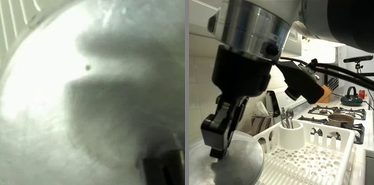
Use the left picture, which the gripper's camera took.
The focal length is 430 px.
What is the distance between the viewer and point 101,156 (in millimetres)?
171

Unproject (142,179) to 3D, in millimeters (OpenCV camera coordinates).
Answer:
(18, 31, 150)

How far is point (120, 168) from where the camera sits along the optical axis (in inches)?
6.78

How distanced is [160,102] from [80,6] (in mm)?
46

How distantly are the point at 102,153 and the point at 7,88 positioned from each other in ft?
0.147

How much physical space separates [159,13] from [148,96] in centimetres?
3.0

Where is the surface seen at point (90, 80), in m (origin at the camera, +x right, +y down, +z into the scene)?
(-0.001, -0.004, 0.159)

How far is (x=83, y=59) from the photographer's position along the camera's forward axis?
0.155 meters

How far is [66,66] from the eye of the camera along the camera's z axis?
15.7 cm

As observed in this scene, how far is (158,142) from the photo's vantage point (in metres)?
0.166

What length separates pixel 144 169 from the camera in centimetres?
15.3

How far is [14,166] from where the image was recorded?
17.8 centimetres

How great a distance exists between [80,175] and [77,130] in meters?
0.022

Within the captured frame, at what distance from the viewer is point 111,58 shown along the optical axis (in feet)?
0.508

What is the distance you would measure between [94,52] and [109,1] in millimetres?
18

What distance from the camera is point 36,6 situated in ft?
0.920

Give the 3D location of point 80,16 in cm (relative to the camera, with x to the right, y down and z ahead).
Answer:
(-0.4, -2.6, 15.0)

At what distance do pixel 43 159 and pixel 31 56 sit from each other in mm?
45
